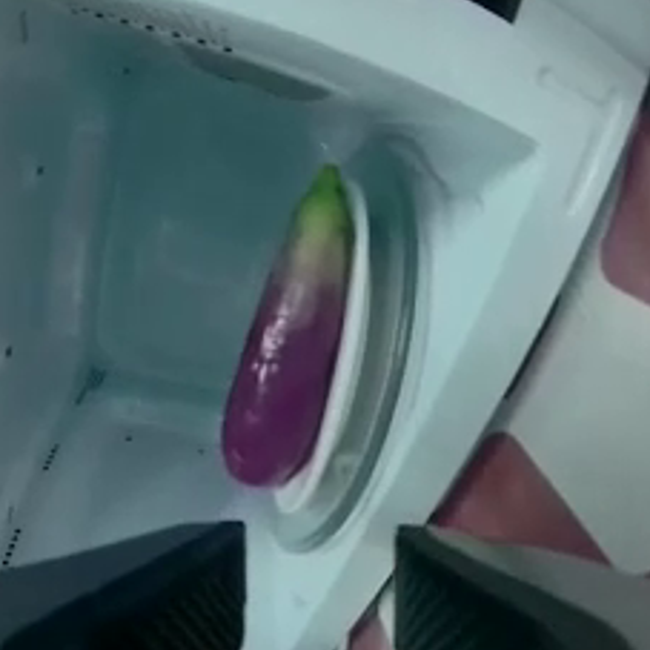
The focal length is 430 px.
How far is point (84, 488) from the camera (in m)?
0.286
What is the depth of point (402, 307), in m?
0.179
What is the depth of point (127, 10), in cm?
11.0
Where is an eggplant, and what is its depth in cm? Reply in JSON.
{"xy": [287, 356], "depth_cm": 20.0}
